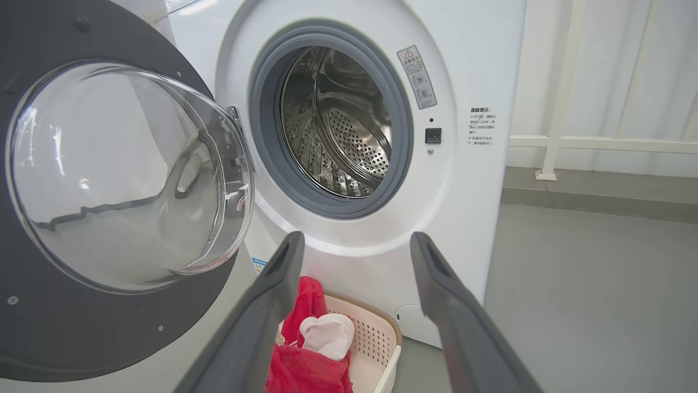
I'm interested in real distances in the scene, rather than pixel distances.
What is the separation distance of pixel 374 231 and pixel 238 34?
42.7cm

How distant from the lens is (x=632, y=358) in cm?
50.6

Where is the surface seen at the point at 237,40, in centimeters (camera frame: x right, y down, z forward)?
(-19.4, -31.5, 47.0)

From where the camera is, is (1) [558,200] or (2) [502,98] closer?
(2) [502,98]

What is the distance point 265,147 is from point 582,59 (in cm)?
117.4

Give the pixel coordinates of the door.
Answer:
(65, 327)

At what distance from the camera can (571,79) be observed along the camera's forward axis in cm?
93.7

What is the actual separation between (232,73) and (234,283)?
0.60 meters

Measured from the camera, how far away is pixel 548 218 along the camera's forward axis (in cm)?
97.8

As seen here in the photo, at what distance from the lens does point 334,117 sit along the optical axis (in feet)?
2.79

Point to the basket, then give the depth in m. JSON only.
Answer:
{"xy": [381, 338], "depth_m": 0.542}

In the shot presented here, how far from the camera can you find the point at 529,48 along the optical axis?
3.209 ft

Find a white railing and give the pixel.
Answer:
[600, 143]

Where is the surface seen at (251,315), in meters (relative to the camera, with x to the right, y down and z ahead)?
(-0.026, 0.026, 0.072)

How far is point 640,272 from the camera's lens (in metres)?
0.70

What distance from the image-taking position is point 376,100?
29.61 inches

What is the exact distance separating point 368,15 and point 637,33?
1.12 meters

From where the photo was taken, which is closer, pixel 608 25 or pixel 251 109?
pixel 251 109

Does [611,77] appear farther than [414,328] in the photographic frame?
Yes

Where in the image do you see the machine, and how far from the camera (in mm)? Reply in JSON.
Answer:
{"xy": [469, 180], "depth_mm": 373}

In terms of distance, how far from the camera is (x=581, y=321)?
59.9 centimetres
